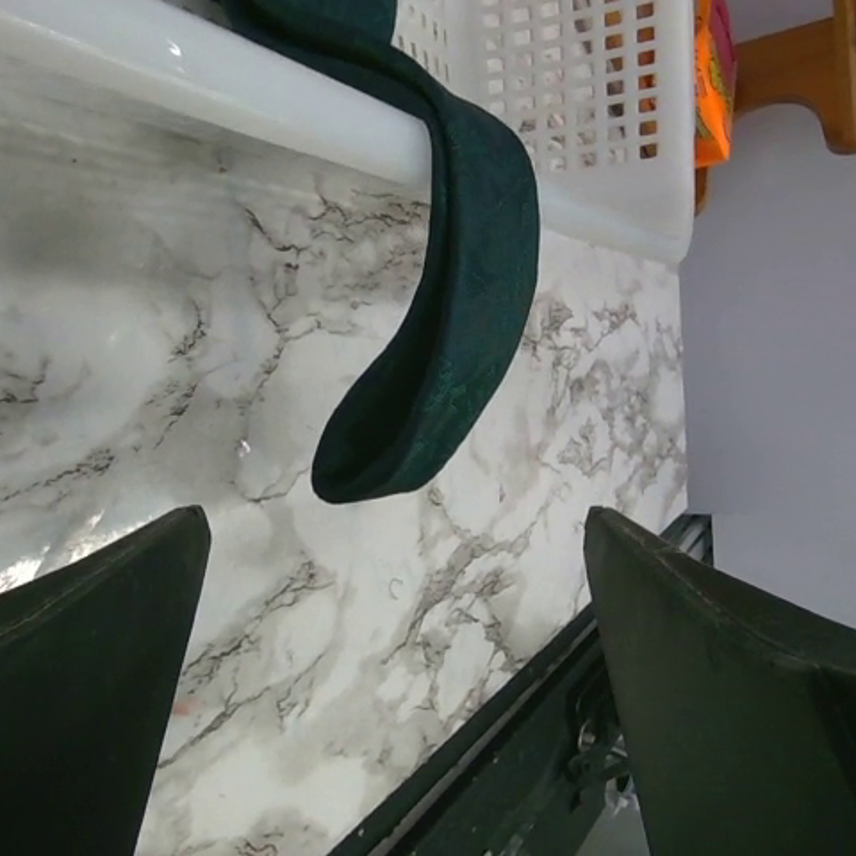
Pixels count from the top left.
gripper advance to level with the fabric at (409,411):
12mm
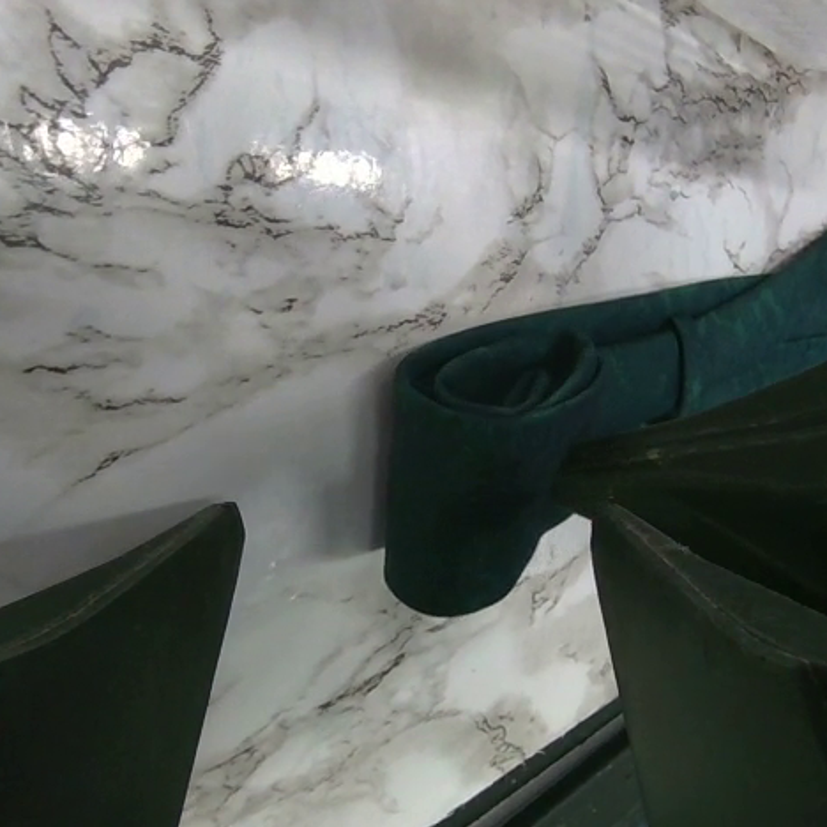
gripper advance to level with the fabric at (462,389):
43mm
